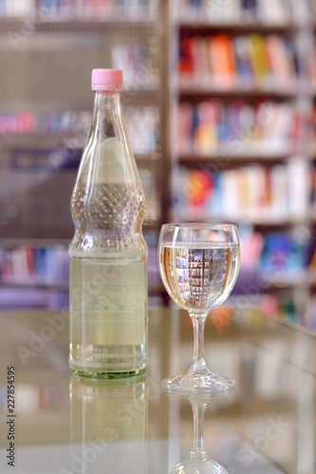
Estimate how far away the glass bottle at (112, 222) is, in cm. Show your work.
Opposite edges: (108, 68), (108, 377)
Real size ≈ 33.0 cm
Size in pixels = 377 - 68 = 309 px
Focal length ≈ 1210 px
Distance from the camera = focal length · real size / size in pixels = 1210 · 33.0 / 309 = 129.2 cm
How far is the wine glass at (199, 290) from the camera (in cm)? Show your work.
Opposite edges: (198, 223), (198, 393)
Real size ≈ 17.1 cm
Size in pixels = 393 - 223 = 170 px
Distance from the camera = focal length · real size / size in pixels = 1210 · 17.1 / 170 = 121.7 cm
